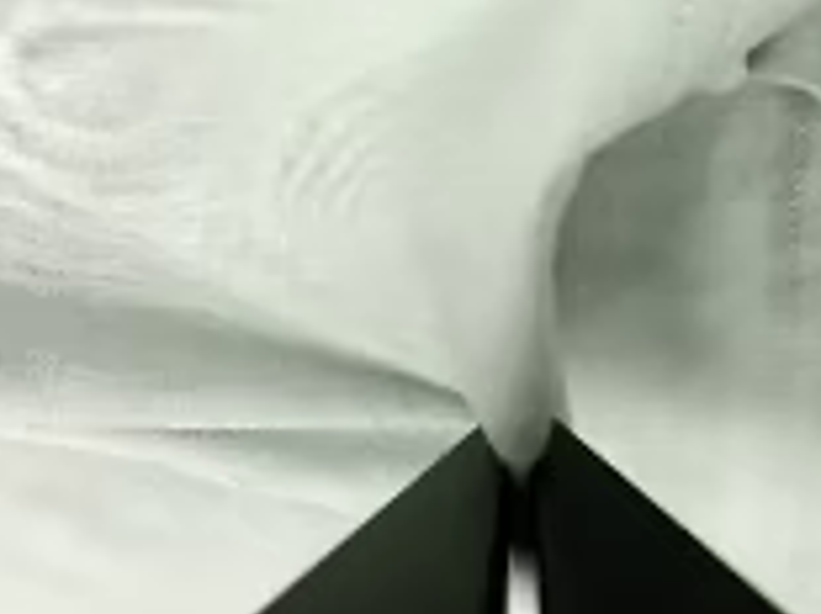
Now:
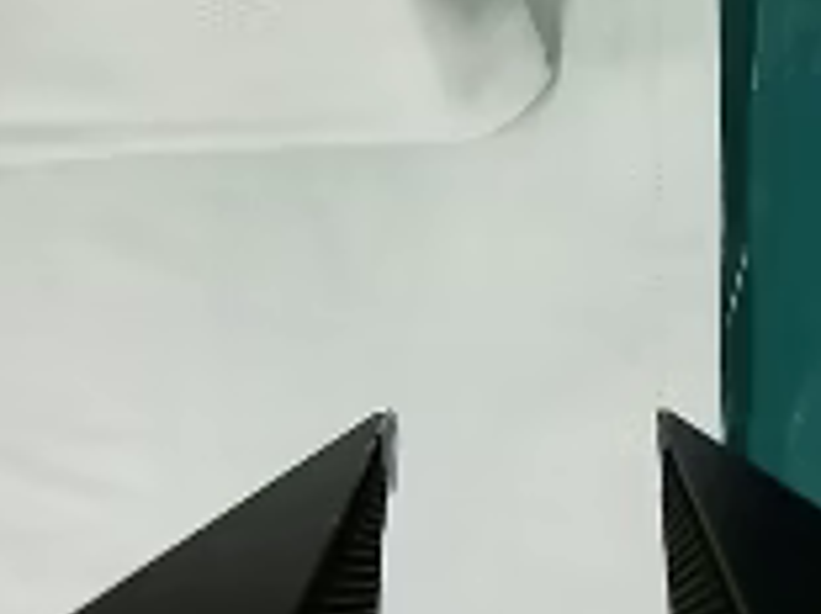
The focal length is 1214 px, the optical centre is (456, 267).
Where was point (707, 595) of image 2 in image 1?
on the gripper
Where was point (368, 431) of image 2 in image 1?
on the gripper
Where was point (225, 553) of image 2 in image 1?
on the gripper
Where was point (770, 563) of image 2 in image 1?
on the gripper
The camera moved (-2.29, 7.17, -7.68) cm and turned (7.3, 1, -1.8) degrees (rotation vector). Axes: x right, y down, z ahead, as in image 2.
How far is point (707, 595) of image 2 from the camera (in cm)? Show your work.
In image 1: it moves with the camera, so can't triangulate
Depth by eye ≈ 13.9 cm
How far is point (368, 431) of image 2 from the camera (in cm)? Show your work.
In image 1: it moves with the camera, so can't triangulate
Depth by eye ≈ 16.0 cm
